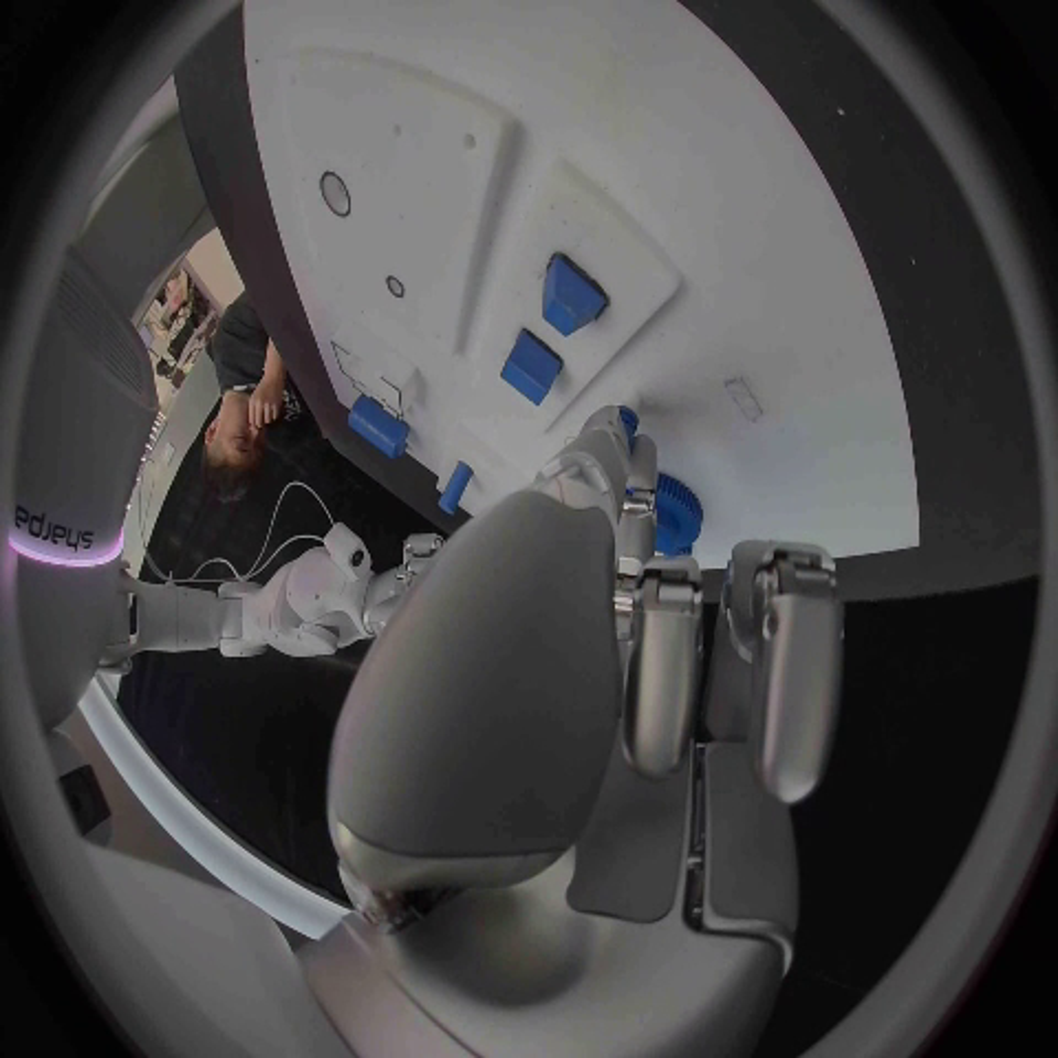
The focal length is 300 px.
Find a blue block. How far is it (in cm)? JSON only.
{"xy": [574, 298], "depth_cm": 8.6}
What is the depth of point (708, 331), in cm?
8.7
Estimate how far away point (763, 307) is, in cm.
6.9
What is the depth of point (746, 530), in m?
0.155
